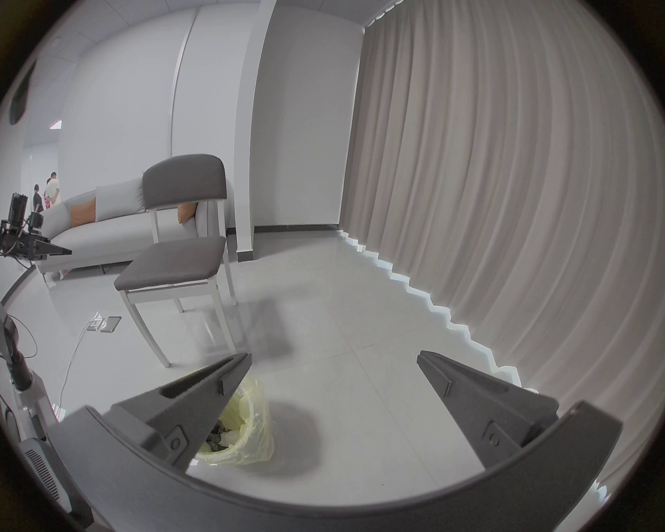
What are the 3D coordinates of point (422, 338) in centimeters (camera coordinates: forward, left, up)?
(89.6, -50.2, -39.4)

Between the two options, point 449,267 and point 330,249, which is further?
point 330,249

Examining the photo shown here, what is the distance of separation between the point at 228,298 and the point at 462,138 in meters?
1.745

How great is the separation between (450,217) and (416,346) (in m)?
0.798

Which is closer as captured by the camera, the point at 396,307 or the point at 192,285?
the point at 192,285

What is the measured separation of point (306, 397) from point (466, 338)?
0.961m

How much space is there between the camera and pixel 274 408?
1.730 feet

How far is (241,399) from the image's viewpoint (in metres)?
0.362

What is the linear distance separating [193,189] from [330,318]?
36.66 inches

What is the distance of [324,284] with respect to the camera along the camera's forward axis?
128.8cm

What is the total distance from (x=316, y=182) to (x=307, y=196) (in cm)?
20.4

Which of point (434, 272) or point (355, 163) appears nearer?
point (434, 272)

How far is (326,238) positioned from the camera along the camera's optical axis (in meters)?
2.190

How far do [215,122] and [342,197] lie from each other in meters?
1.707

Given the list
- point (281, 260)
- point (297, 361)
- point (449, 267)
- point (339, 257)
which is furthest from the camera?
point (339, 257)

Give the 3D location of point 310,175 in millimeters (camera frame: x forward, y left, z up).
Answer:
(1993, 263, 1098)

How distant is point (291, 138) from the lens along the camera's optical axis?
5.653 feet

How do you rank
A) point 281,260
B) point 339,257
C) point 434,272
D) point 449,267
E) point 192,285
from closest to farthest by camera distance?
point 192,285 → point 449,267 → point 434,272 → point 281,260 → point 339,257

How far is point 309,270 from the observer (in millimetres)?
1440

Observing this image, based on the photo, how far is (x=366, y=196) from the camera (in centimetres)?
173.7

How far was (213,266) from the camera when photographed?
0.499 meters

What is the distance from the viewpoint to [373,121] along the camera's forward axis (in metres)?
1.477

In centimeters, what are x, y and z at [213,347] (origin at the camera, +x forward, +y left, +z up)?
(70.8, 55.9, -37.6)
